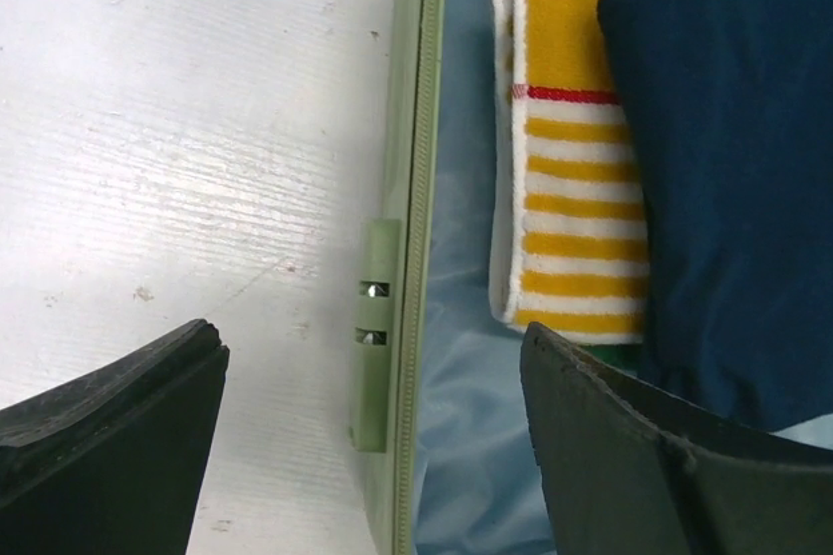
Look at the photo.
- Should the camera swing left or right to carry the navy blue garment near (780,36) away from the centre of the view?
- Left.
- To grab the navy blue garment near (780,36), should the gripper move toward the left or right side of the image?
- Right.
